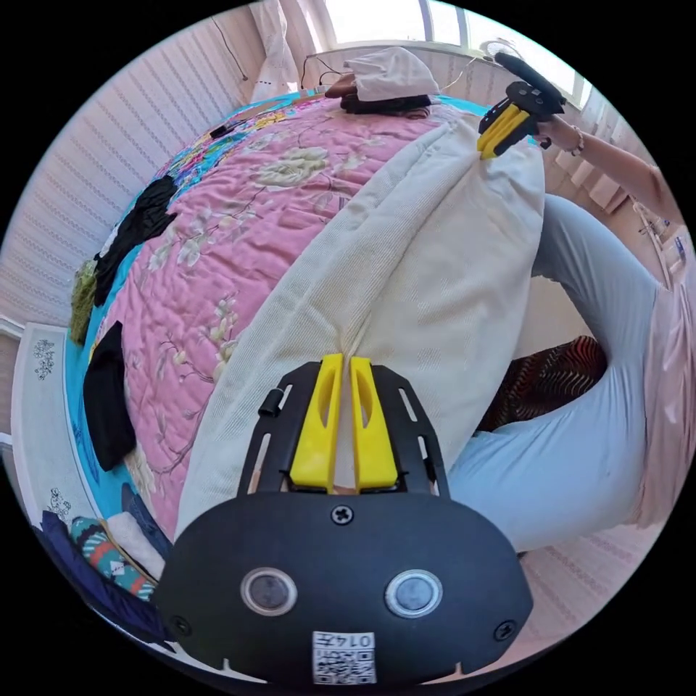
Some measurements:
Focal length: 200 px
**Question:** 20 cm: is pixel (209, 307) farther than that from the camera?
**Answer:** yes

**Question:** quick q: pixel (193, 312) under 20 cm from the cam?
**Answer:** no

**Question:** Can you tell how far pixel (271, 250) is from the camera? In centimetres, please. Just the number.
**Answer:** 33.1

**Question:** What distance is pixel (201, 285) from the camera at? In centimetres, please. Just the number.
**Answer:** 34.2

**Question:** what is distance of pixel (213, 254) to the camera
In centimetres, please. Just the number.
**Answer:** 36.0

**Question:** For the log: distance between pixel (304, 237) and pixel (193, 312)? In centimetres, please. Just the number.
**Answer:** 25.9

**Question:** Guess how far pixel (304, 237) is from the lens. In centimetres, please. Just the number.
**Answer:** 32.0

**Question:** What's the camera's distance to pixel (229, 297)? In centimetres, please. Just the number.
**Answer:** 31.8

